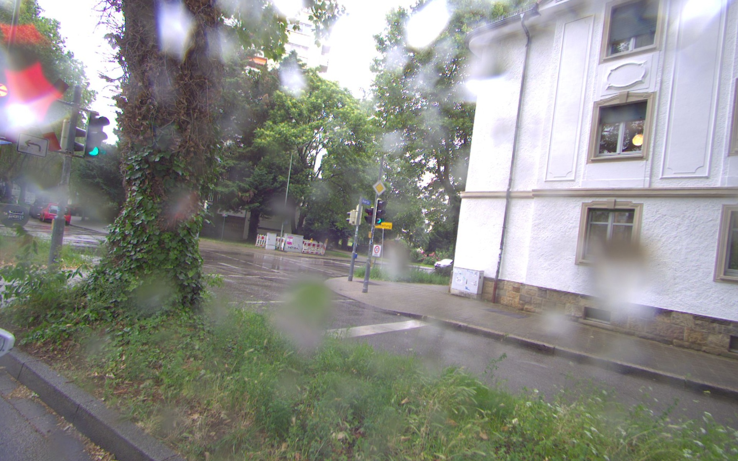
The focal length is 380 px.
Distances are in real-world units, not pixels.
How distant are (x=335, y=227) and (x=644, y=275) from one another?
4151cm

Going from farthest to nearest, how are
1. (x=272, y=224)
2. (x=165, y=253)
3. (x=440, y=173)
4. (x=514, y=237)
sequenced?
(x=272, y=224), (x=440, y=173), (x=514, y=237), (x=165, y=253)

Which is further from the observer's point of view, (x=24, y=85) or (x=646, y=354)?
(x=646, y=354)

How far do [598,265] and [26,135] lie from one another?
44.0 ft

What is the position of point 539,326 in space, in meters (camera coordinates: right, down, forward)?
(4.40, 2.16, 9.90)

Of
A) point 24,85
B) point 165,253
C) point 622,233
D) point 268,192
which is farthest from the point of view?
point 268,192

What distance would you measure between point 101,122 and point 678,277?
13474 mm

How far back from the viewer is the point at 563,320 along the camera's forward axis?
11469 mm

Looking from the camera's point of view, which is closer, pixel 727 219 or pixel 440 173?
pixel 727 219

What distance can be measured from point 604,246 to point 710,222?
2.58 metres

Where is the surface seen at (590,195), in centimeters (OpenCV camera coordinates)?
(657, -130, 1130)

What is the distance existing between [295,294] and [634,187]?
32.3ft

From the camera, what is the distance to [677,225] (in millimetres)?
9804

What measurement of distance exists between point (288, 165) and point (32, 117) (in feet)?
89.6

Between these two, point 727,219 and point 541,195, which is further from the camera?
point 541,195

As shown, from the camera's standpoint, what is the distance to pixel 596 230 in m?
11.7

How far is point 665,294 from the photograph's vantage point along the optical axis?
32.3 feet

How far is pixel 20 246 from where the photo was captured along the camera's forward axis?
382 inches

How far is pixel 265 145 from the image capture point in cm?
3196

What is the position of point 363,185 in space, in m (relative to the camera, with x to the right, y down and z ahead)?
(-0.77, -5.34, 38.32)

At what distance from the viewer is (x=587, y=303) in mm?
11075

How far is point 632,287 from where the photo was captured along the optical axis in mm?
10387

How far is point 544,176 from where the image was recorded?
1241cm
